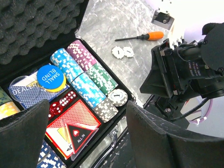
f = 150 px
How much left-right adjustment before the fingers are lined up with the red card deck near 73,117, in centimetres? 3.2 centimetres to the left
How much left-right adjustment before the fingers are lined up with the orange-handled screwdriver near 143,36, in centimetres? 16.0 centimetres to the right
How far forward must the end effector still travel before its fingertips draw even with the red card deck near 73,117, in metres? approximately 0.053 metres
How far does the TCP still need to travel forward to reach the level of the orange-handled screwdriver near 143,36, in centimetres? approximately 34.0 centimetres
